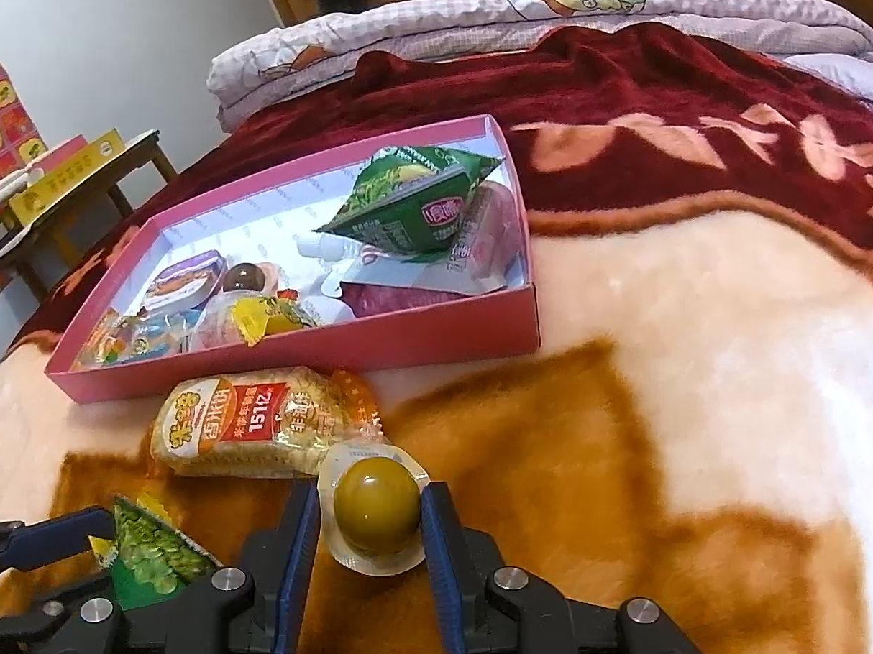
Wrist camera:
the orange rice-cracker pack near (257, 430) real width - 4 cm
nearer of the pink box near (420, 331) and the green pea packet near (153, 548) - The green pea packet
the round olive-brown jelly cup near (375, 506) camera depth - 12 cm
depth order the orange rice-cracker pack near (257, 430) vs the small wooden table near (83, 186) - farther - The small wooden table
